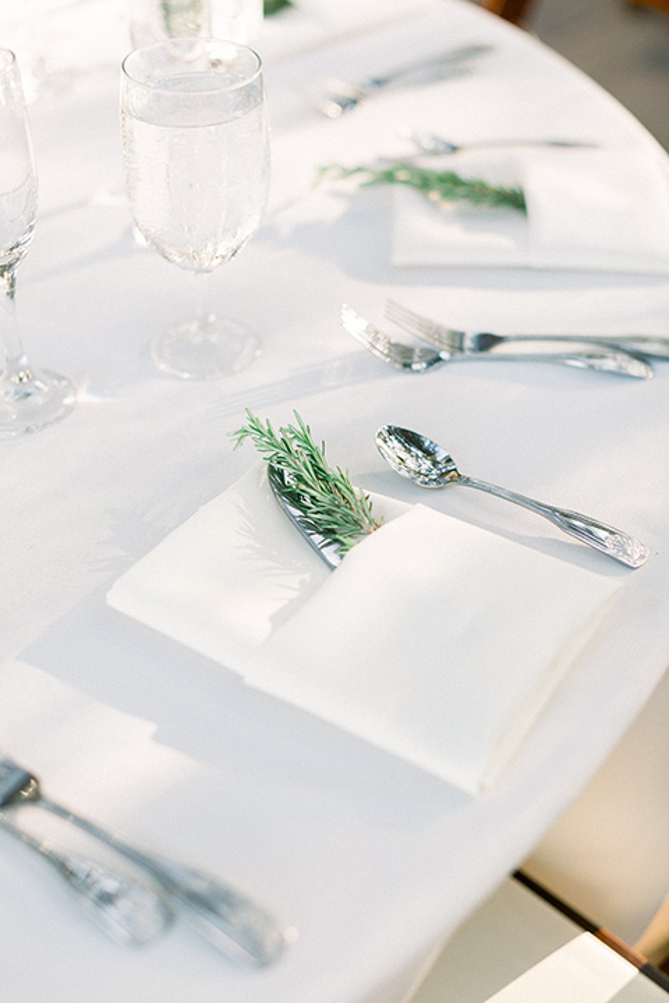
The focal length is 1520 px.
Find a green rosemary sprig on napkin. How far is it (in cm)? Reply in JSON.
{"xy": [431, 183], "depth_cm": 95.5}
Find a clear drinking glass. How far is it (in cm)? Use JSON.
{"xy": [197, 180], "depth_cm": 74.7}
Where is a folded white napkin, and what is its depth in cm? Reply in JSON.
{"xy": [377, 626], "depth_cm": 65.8}
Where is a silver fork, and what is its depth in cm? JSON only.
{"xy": [453, 354], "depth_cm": 83.3}
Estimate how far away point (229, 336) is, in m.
0.853
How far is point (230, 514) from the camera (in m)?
0.716
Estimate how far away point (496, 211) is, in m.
0.954
